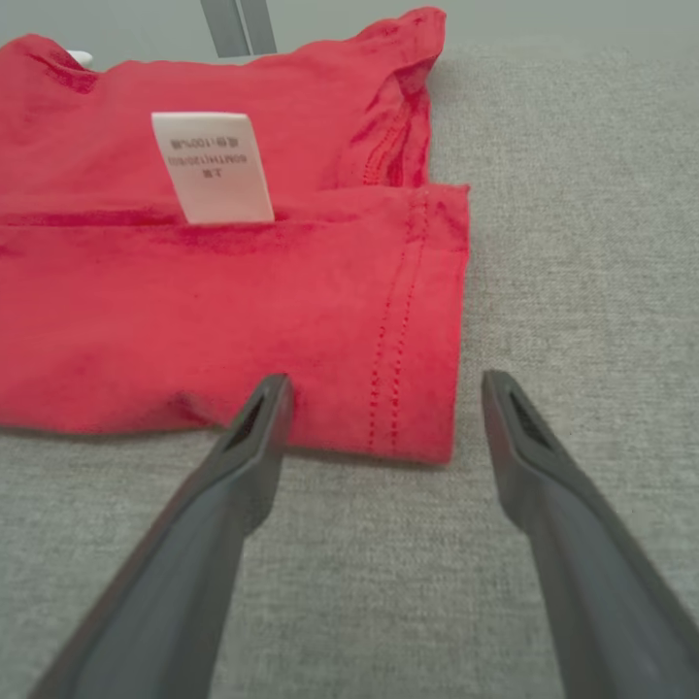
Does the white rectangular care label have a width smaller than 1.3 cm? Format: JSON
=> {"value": false}
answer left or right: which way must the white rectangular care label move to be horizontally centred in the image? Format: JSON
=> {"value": "right"}
